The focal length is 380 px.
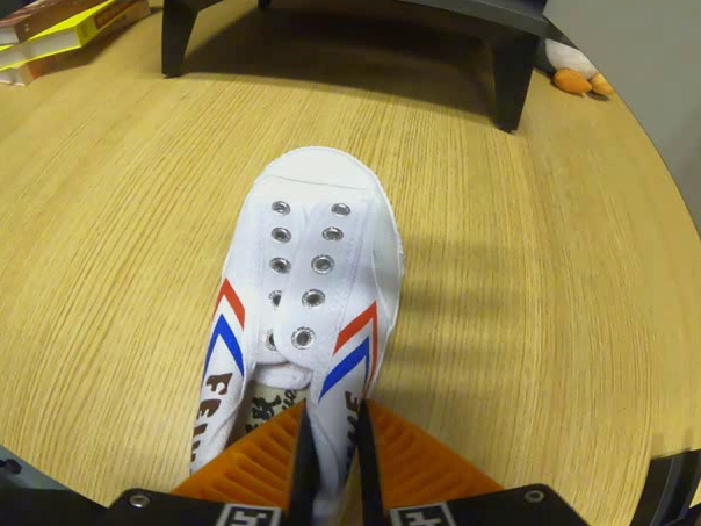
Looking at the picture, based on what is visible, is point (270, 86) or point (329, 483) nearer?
point (329, 483)

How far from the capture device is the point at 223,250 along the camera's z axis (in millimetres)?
204

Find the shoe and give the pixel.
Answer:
(304, 287)

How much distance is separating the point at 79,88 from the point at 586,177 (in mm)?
482

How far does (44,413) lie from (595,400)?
0.320 m

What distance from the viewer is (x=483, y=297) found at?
0.677ft

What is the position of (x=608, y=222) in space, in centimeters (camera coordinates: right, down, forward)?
(20.0, -3.5, 24.4)

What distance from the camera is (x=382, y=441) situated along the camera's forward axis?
4.52 inches

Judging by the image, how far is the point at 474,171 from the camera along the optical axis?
0.254 meters

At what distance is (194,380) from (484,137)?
27.9cm

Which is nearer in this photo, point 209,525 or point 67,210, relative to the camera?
point 209,525

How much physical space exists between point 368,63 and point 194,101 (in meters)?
0.169

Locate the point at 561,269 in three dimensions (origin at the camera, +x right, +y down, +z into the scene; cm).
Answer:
(13.6, 0.6, 22.0)

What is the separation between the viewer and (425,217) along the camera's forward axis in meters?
0.230

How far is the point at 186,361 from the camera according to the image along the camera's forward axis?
0.171 metres

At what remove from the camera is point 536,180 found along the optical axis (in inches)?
10.08

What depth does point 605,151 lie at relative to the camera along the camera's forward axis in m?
0.289

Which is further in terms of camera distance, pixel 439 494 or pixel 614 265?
pixel 614 265
